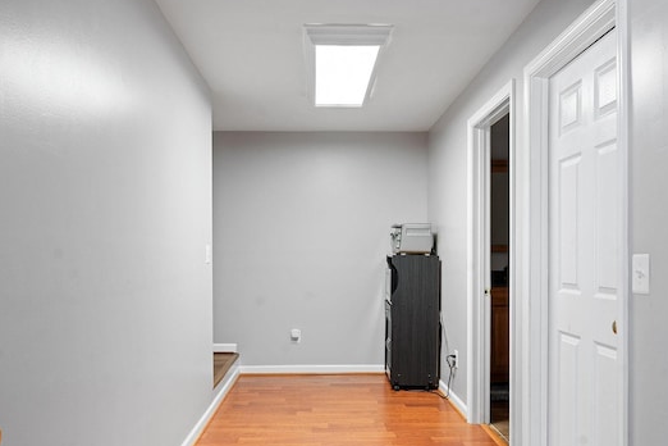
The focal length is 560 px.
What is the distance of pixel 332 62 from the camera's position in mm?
3527

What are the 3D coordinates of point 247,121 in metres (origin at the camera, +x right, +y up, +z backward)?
(-0.82, 0.96, -5.31)

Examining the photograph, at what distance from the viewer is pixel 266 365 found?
5668 millimetres

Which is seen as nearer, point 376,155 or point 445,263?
point 445,263

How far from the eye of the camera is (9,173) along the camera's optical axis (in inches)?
55.4

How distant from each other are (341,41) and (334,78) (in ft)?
2.31

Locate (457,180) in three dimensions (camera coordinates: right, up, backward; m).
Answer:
(0.98, 0.34, -4.48)

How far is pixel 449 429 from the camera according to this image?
382cm

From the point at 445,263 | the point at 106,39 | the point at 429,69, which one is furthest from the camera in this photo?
the point at 445,263

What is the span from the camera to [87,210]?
1.90 metres

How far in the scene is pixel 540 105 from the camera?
9.42ft

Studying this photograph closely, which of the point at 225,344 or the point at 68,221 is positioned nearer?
the point at 68,221

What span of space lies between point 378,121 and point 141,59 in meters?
3.05

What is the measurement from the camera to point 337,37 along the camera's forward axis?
3.11 m

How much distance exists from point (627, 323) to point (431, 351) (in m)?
3.11

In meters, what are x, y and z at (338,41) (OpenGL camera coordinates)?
(0.02, 1.00, -3.14)

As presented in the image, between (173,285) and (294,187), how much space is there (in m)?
2.85

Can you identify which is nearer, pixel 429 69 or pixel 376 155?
pixel 429 69

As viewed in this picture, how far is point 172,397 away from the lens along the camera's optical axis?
9.79ft

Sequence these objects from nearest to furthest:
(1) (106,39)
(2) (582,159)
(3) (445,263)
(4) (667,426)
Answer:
(4) (667,426)
(1) (106,39)
(2) (582,159)
(3) (445,263)

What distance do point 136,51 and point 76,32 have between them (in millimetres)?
646

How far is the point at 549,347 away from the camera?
2811mm

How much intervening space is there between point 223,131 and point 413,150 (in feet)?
6.45
